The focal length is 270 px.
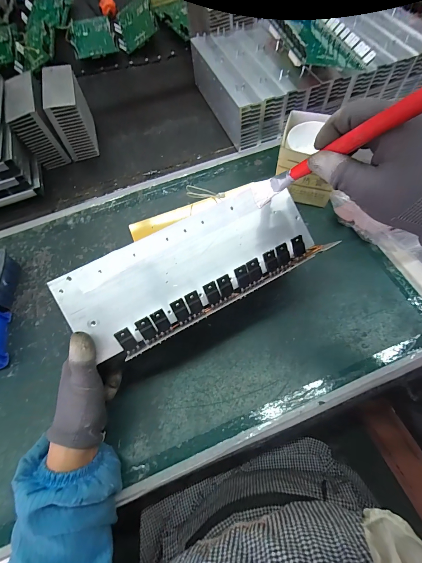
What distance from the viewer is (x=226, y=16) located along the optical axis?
24.86 inches

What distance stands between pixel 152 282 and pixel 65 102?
1.545 ft

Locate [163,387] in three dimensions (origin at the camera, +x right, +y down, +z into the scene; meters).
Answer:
(-0.067, 0.148, 0.379)

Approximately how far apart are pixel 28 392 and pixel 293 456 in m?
0.44

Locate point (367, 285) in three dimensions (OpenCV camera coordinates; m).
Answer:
(0.254, 0.006, 0.428)

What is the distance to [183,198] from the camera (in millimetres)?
543

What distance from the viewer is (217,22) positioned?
62.7cm

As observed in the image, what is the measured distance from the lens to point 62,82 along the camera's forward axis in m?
0.56

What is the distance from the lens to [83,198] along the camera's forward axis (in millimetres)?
561

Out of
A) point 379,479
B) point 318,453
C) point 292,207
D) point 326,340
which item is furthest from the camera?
point 379,479

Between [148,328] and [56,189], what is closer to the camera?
[148,328]

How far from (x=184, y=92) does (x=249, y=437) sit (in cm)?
88.2

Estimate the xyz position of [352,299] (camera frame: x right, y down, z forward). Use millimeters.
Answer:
(226, 28, 423)

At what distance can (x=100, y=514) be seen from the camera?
293mm

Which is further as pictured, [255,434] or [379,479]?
[379,479]

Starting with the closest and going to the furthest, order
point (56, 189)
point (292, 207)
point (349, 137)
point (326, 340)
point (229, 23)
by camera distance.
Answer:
1. point (349, 137)
2. point (292, 207)
3. point (326, 340)
4. point (56, 189)
5. point (229, 23)

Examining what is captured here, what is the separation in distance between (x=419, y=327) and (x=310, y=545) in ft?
1.03

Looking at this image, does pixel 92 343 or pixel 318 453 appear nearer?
pixel 92 343

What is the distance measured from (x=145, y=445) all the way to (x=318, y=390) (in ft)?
0.78

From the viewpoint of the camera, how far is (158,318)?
0.927ft

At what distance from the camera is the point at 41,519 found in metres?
0.25

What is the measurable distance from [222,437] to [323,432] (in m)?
0.87

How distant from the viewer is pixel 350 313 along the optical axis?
0.41 metres
